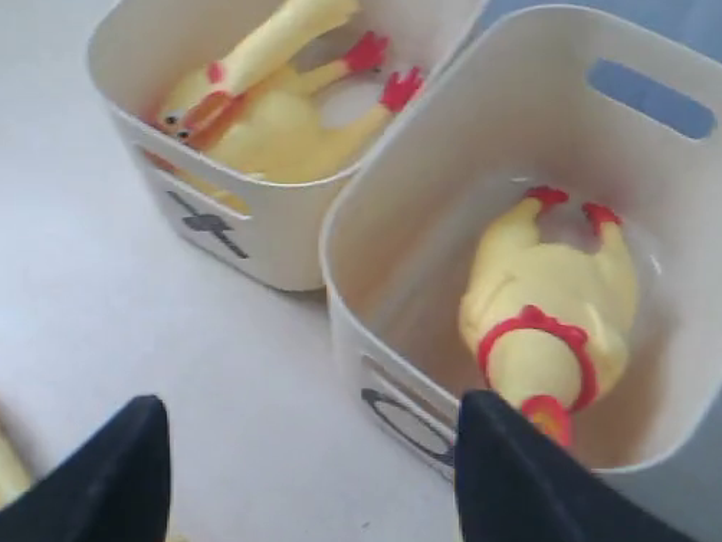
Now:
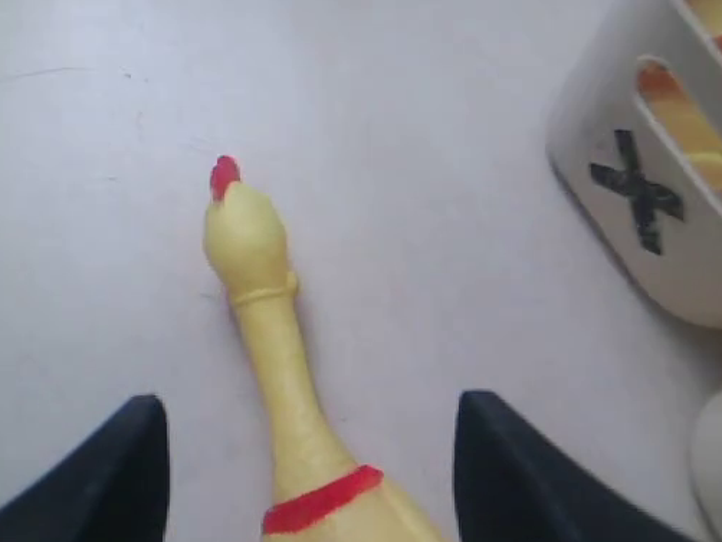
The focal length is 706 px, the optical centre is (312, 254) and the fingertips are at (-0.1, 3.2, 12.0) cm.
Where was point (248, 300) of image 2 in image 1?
out of view
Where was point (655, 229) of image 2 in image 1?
[232, 242]
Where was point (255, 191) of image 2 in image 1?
out of view
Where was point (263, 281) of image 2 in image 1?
out of view
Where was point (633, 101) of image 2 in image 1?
[157, 173]
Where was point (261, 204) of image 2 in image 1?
out of view
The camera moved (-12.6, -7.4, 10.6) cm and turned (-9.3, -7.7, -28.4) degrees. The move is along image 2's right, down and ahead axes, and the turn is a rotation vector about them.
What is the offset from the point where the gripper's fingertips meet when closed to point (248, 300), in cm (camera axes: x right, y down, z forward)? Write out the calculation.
In image 1: out of view, so can't triangulate
Estimated depth ≈ 31.0 cm
Right of the camera = (x − centre x) × depth ÷ focal length = (248 − 312) × 31.0 ÷ 706 = -2.8 cm
Down from the camera = (y − centre y) × depth ÷ focal length = (300 − 254) × 31.0 ÷ 706 = 2.0 cm
From the fingertips = (right, down, depth) − fingertips = (-2.8, 2.0, 31.0) − (-0.1, 3.2, 12.0) = (-2.7, -1.2, 19.0) cm
If I closed now, would that point be between the fingertips? no
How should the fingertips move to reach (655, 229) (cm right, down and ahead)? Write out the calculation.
In image 1: (232, 242)
Lens distortion: small
Corrected for the turn = (232, 242) rotated by (9.3, 7.7, 28.4) degrees = (367, 117)
Shift in x = 367 − 655 = -288 px
Pixels from centre = 367 − 312 = 55 px
Depth = (focal length × move right − pixels from centre × move ahead) ÷ shift = (706 × (-12.6) − 55 × 10.6) ÷ (-288) = (-8895.6 − 583) ÷ (-288) = -9478.6 ÷ (-288) = 32.9 cm
Right of the camera ≈ 15.8 cm
Down from the camera ≈ -1.2 cm
From the fingertips = (right, down, depth) − fingertips = (15.8, -1.2, 32.9) − (-0.1, 3.2, 12.0) = (15.9, -4.4, 20.9) cm
If I closed now, would that point be between the fingertips? no
